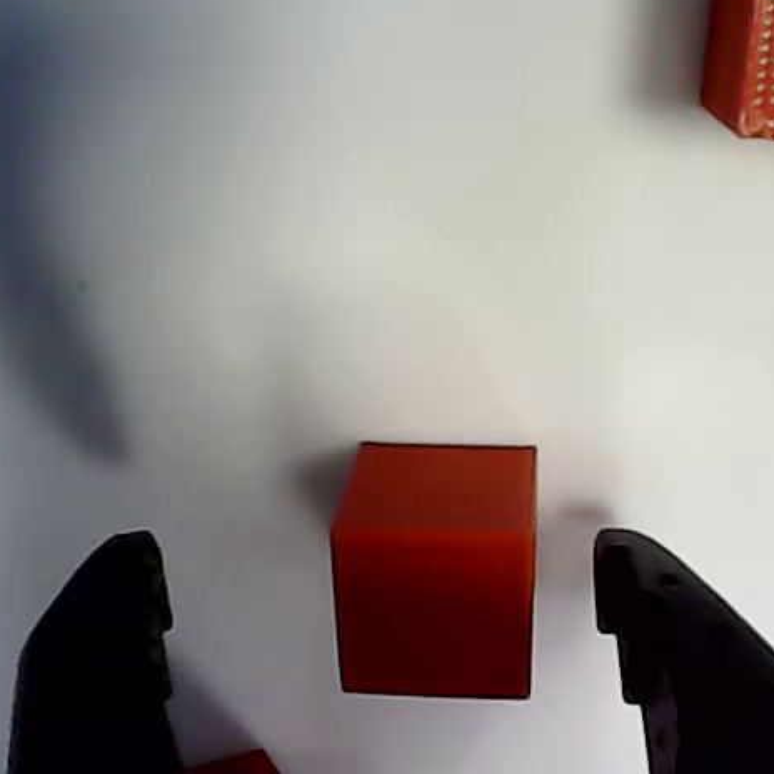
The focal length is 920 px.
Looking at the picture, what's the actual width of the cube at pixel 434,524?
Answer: 1.9 centimeters
